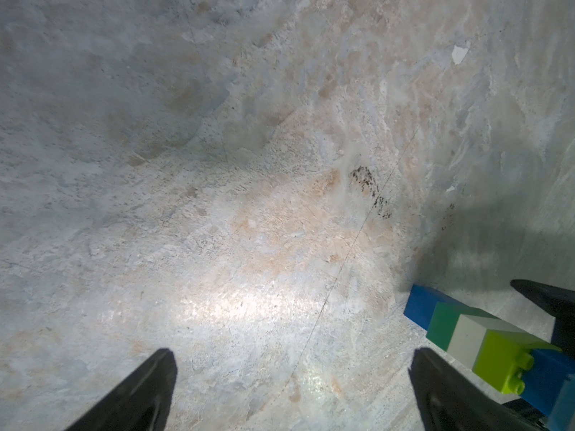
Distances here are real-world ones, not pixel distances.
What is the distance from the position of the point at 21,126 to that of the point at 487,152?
36.7 centimetres

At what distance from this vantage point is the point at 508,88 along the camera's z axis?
0.24 meters

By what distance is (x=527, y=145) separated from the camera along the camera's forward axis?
10.60 inches

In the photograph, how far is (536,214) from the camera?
0.30m

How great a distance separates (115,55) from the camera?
0.442 ft

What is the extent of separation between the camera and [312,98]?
176 mm

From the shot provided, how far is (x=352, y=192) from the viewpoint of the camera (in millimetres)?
201

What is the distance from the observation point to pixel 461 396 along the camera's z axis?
6.7 cm

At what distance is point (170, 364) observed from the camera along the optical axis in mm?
91

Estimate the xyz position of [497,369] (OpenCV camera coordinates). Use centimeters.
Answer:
(14.1, 9.6, 15.6)

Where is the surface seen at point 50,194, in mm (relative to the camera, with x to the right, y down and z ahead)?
(-129, -11, 136)

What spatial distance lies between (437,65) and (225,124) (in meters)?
0.19

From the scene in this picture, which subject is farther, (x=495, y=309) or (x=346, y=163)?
(x=495, y=309)

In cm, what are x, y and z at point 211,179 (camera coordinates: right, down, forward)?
(-5.0, -2.2, 16.2)

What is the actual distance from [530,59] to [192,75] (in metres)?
0.33

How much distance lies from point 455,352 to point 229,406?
0.603 feet

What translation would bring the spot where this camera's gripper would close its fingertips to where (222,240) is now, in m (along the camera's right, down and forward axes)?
(-0.048, -0.035, 0.077)

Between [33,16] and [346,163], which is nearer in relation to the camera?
[33,16]

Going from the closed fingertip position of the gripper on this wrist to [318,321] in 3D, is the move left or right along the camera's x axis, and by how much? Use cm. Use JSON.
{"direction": "right", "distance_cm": 2.5}

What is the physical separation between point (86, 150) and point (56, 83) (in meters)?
0.03

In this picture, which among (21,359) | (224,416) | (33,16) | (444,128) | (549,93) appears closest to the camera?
(33,16)

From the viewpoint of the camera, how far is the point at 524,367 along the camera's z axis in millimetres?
148

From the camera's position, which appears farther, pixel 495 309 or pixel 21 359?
pixel 495 309

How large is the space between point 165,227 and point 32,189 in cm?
6.6

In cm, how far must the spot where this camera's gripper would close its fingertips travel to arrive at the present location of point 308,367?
14.4

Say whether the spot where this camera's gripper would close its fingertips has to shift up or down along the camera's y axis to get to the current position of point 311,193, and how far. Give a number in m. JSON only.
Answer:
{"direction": "up", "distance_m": 0.068}

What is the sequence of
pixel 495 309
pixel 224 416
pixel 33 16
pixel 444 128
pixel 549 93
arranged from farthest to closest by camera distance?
pixel 495 309
pixel 549 93
pixel 444 128
pixel 224 416
pixel 33 16
